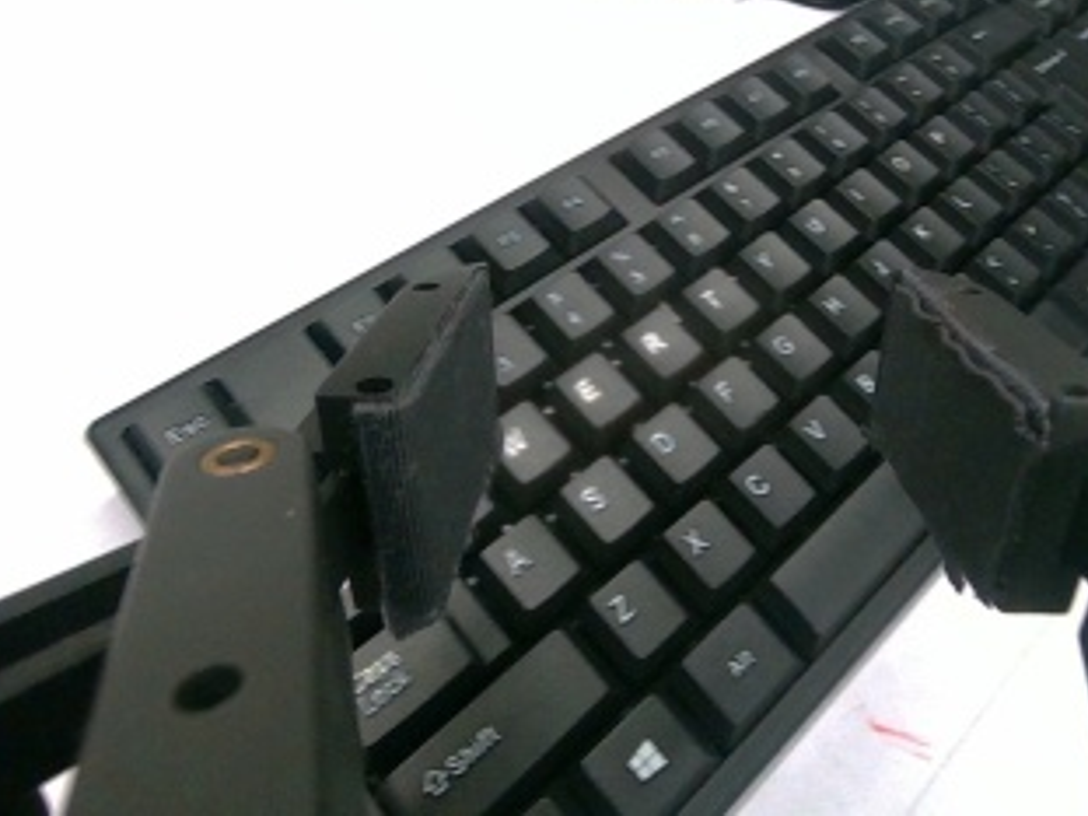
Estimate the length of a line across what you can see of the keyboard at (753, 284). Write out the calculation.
True span: about 13.3 cm
Edges: (660, 113), (919, 586)
Span in the image = sqrt((919 - 660)^2 + (586 - 113)^2) = 539 px
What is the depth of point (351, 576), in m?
0.082
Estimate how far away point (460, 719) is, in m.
0.125
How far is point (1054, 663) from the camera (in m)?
0.165
